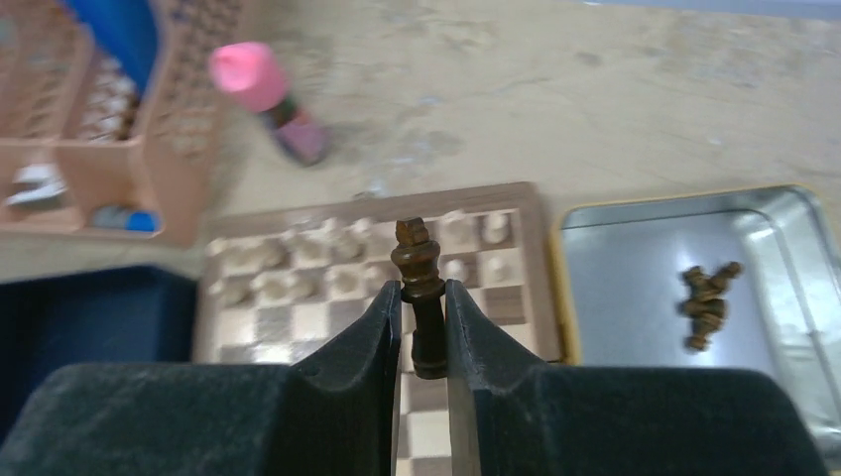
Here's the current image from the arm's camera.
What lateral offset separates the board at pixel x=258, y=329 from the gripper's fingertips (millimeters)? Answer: 135 millimeters to the left
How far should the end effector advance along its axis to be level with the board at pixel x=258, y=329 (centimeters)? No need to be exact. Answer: 8 centimeters
